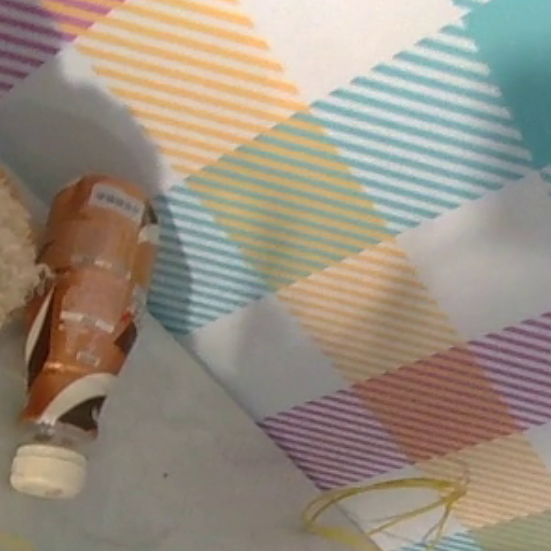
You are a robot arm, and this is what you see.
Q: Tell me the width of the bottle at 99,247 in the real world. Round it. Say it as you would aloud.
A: two inches
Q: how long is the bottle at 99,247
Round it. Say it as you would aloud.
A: six inches
